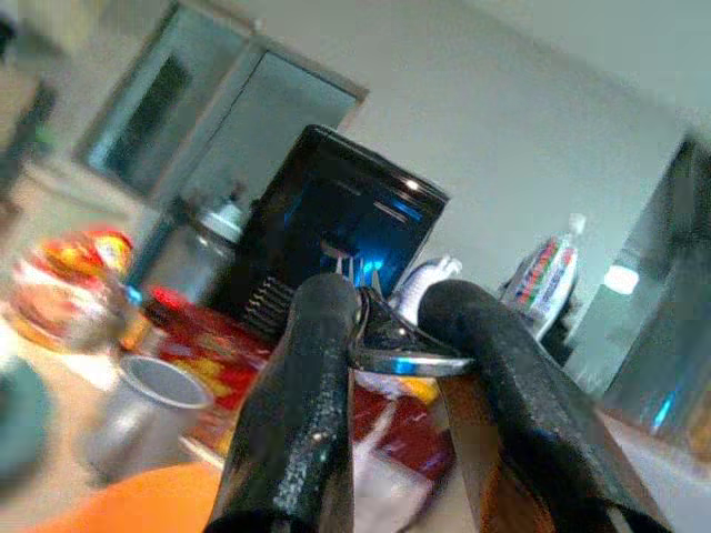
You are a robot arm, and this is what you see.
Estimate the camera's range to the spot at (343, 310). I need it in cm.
8.3 cm
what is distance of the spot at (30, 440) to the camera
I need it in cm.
30.5 cm
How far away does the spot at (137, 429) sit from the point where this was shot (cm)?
34.7 cm
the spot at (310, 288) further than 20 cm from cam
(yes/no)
No
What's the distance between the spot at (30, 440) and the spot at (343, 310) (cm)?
33.2 cm
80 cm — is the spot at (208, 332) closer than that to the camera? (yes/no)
Yes
